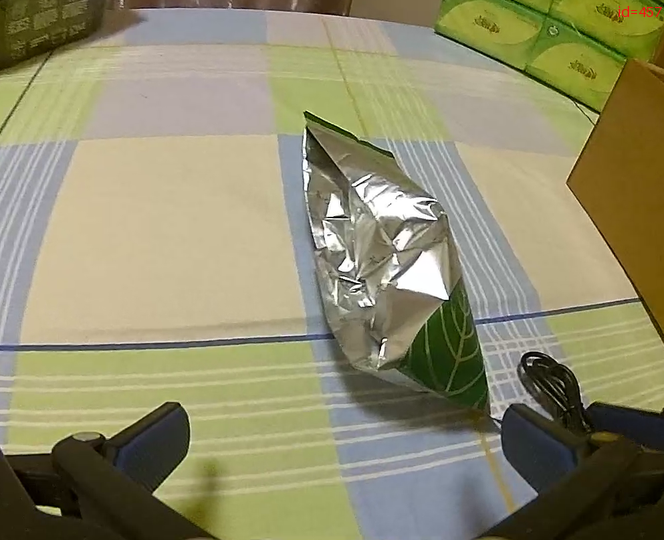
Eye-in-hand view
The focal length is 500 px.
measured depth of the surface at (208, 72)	40.8 cm
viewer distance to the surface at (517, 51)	54.3 cm
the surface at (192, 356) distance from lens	22.4 cm
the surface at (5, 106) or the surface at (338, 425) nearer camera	the surface at (338, 425)
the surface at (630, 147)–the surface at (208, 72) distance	35.0 cm
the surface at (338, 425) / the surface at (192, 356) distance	7.4 cm
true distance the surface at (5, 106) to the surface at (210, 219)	22.8 cm
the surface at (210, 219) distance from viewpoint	28.6 cm
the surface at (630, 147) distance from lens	31.6 cm
